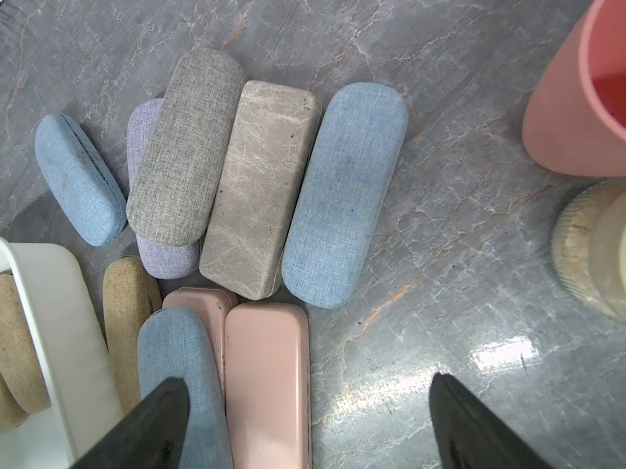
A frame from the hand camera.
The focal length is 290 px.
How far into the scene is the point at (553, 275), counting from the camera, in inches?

approx. 7.9 inches

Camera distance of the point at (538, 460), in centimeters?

approx. 6.4 centimeters

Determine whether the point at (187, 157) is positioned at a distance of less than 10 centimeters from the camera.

no

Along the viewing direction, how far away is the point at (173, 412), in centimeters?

approx. 8.7 centimeters

